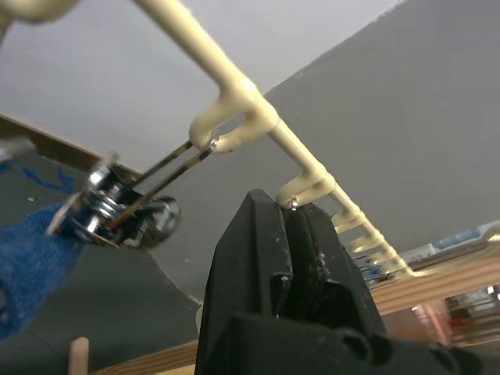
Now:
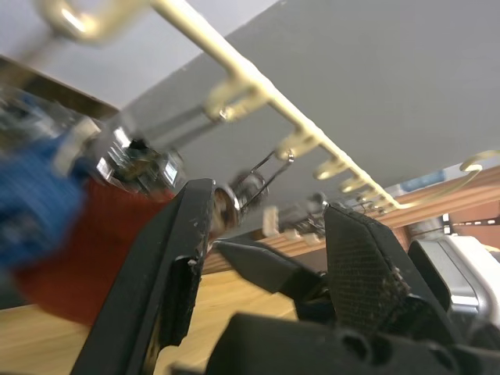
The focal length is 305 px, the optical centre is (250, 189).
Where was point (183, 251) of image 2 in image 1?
on the gripper
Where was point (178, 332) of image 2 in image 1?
on the gripper
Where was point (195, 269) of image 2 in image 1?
on the gripper
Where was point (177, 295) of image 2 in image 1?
on the gripper
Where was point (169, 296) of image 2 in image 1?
on the gripper
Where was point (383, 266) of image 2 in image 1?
on the gripper
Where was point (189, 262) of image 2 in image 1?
on the gripper
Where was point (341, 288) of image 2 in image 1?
on the gripper
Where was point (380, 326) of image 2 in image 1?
on the gripper
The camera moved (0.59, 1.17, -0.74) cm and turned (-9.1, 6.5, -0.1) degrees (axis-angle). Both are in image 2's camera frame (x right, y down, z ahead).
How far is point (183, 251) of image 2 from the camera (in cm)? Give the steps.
In image 1: it moves with the camera, so can't triangulate
Depth: about 6.3 cm
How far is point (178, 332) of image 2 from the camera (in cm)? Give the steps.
In image 1: it moves with the camera, so can't triangulate
Depth: about 6.7 cm
